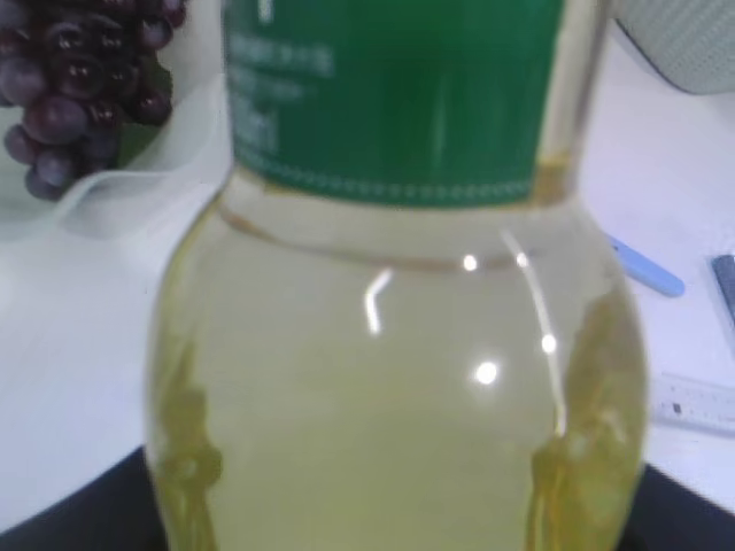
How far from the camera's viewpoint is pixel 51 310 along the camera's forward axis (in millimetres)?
254

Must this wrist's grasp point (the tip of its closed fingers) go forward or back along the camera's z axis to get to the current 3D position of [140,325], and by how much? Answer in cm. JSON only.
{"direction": "forward", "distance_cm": 14.0}

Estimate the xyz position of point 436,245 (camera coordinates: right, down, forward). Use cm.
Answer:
(4.0, -0.7, 32.8)

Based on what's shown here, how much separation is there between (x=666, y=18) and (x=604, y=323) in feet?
0.771

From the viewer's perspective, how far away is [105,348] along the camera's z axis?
25.3 centimetres

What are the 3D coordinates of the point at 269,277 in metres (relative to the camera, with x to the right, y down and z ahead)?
(-0.050, 0.010, 0.287)

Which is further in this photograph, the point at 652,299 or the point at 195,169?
the point at 652,299

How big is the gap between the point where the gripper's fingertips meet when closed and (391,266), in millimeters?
191

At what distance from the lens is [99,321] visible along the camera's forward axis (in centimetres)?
25.7

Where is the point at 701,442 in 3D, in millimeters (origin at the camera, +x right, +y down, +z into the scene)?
(179, 100, 307)

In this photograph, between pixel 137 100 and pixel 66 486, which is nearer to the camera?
pixel 66 486

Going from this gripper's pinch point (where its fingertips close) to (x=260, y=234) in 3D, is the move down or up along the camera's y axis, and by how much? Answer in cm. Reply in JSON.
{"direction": "up", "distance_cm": 4.4}

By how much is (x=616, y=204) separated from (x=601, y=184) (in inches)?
0.67

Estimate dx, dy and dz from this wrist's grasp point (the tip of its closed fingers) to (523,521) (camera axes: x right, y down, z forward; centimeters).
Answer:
(2.5, 1.4, -2.2)

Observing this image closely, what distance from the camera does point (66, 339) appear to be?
0.250 meters

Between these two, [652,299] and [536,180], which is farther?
[536,180]

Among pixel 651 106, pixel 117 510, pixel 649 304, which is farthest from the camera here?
pixel 651 106

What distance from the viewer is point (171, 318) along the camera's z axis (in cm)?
26.5

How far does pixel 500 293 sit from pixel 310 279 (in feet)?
0.353

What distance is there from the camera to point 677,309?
0.344 meters

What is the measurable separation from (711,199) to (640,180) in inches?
2.18

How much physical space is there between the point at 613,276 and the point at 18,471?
317 millimetres

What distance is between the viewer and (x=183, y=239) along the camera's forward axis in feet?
0.942

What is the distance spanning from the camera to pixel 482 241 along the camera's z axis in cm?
33.7

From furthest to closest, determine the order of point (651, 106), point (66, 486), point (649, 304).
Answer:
1. point (651, 106)
2. point (649, 304)
3. point (66, 486)

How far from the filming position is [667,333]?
1.095ft

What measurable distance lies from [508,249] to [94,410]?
23.2cm
